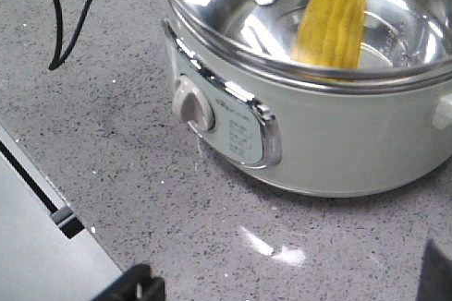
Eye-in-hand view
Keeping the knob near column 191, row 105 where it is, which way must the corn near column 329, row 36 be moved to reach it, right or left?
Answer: Left.
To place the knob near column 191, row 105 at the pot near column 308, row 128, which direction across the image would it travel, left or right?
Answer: Right.
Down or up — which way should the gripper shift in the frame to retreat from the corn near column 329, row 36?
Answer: Down.
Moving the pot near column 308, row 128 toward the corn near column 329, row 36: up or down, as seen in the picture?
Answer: Up.
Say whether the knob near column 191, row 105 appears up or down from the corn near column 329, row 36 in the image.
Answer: Down.
